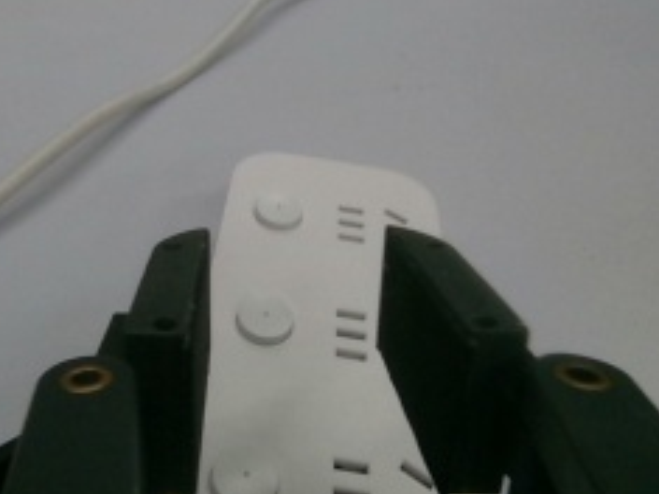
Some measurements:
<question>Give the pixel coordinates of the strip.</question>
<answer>(301, 329)</answer>
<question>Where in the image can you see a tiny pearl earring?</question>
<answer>No tiny pearl earring visible</answer>
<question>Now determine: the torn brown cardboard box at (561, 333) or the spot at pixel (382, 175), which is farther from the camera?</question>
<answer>Torn brown cardboard box not visible</answer>
